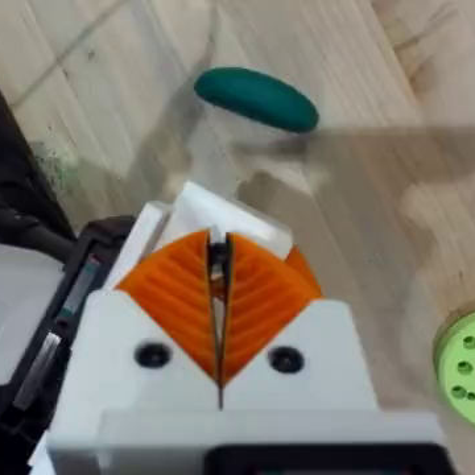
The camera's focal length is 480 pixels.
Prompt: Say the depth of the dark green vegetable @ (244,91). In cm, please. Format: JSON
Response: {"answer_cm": 33.0}

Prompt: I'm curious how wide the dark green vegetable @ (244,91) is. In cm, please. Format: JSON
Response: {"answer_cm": 3.1}

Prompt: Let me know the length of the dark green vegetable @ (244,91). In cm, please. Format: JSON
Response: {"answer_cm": 8.8}

